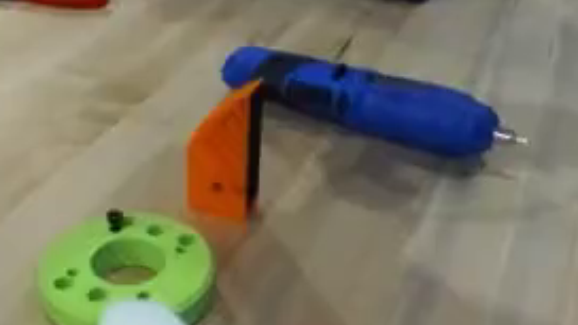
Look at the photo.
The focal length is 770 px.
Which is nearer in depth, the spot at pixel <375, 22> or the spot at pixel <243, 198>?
the spot at pixel <243, 198>
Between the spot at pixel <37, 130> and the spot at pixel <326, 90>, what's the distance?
203 mm
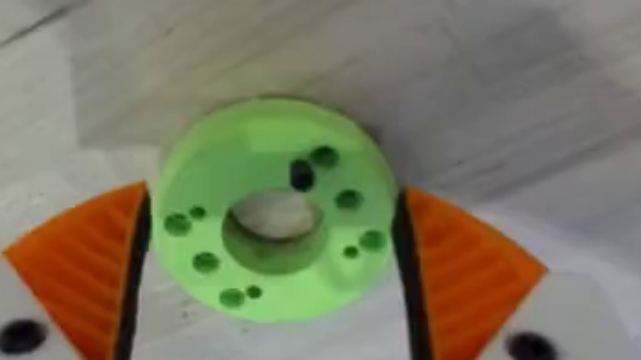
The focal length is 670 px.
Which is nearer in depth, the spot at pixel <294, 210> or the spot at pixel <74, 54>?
the spot at pixel <74, 54>
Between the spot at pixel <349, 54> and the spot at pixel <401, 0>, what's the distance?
23 mm
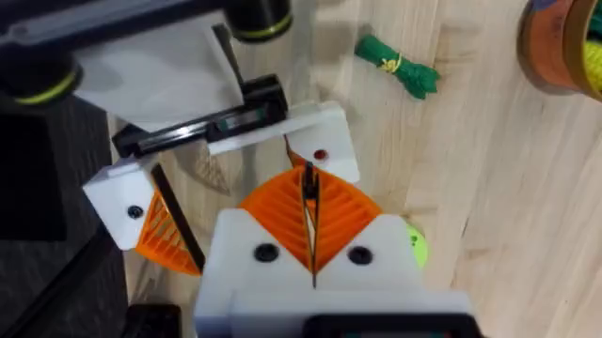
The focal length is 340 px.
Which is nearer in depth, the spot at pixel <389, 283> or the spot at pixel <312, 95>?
the spot at pixel <389, 283>
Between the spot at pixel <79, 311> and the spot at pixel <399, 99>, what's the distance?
1905 mm
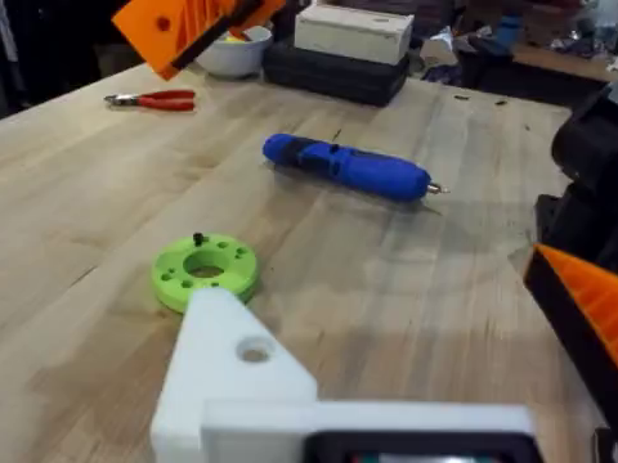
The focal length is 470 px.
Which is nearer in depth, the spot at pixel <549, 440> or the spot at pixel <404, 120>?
the spot at pixel <549, 440>
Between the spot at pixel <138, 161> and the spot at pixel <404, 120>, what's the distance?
417 mm
